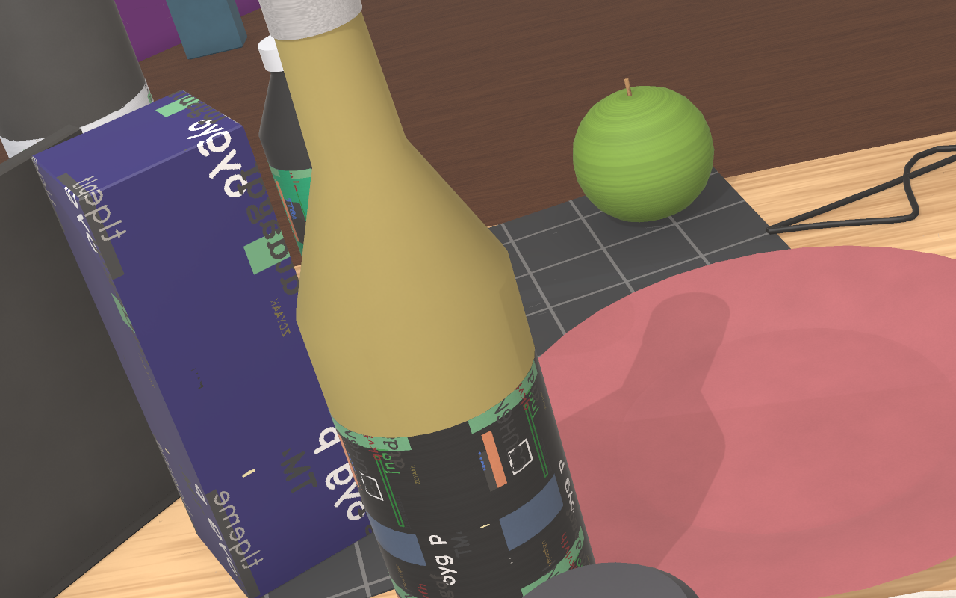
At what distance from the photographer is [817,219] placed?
0.867 meters

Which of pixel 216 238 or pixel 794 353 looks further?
pixel 794 353

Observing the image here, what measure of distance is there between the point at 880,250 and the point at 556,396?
0.607 feet

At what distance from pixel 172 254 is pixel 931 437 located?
0.335m

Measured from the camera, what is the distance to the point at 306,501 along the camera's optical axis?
27.40 inches

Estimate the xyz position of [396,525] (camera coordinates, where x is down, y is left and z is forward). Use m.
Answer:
(0.079, 0.028, 0.537)

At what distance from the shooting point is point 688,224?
0.898 meters

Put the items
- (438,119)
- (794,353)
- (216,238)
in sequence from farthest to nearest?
(438,119)
(794,353)
(216,238)

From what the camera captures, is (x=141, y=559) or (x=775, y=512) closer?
(x=775, y=512)

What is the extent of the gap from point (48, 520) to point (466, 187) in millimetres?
2252

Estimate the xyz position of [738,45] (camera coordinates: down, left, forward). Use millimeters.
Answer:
(-527, -542, 3197)

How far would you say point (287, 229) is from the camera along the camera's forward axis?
2.989 meters

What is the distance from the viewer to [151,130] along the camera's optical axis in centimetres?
64.2

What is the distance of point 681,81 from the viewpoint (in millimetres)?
3113

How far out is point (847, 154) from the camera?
0.925 meters

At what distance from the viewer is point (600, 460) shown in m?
0.714

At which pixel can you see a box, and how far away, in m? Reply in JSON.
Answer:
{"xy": [209, 332], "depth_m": 0.644}

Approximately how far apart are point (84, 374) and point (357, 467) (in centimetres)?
23.0
